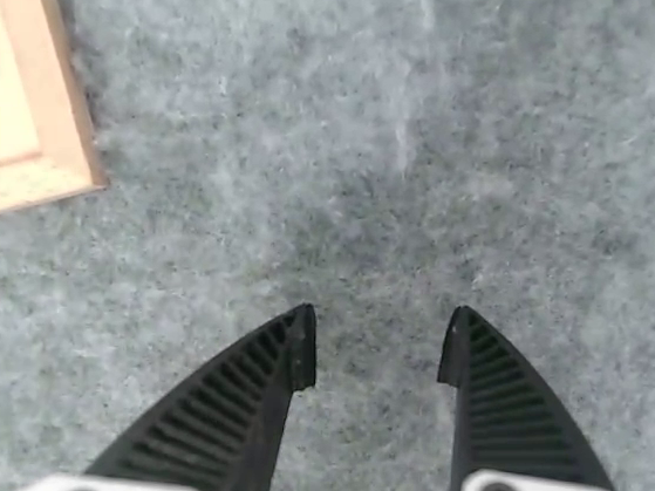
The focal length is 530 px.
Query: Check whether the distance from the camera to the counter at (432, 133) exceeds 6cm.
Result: yes
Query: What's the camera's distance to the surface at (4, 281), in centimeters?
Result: Its depth is about 13.8cm.
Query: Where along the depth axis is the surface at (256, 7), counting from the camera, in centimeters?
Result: 13.1cm, roughly.
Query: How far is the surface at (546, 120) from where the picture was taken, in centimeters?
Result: Estimated at 13.3cm.
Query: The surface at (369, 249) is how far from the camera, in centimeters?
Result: It's about 13.5cm away.
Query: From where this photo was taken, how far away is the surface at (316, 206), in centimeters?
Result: Around 13.4cm.
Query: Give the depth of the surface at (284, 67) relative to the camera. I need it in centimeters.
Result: I'd say 13.2cm.
